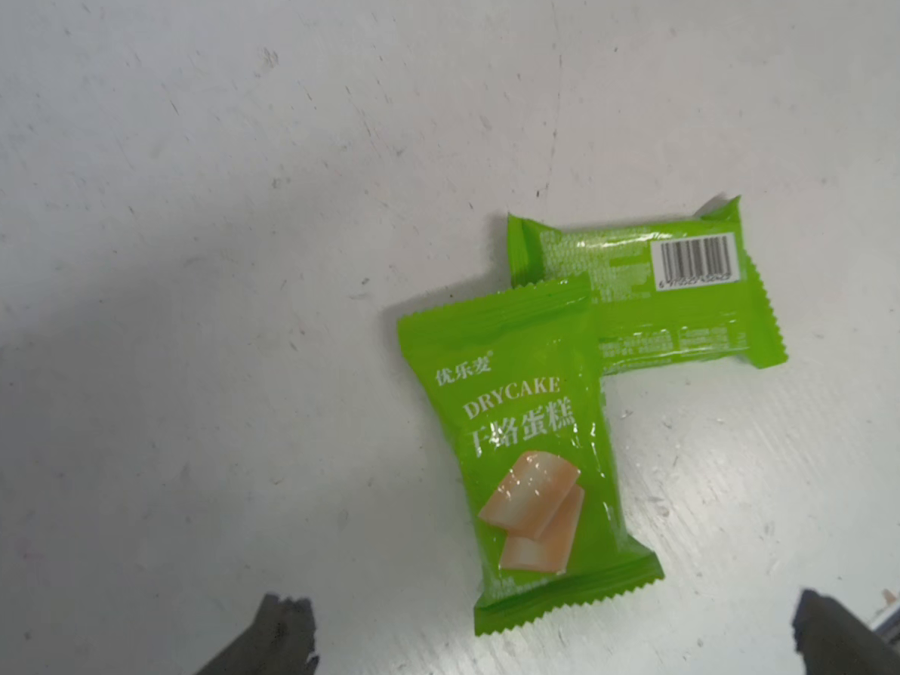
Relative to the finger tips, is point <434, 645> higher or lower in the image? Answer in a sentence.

In the image, point <434, 645> appears lower than the finger tips.

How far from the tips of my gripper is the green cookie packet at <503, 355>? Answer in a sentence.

Measured at the fingertips, my distance to the green cookie packet at <503, 355> is 6.8 cm.

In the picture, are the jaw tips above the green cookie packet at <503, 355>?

No.

